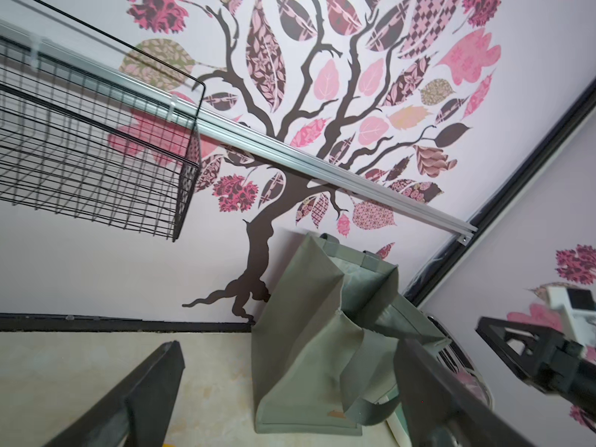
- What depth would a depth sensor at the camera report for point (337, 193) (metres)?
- 0.556 m.
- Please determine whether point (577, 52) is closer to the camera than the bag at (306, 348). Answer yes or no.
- No.
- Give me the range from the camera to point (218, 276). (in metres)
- 0.555 m.
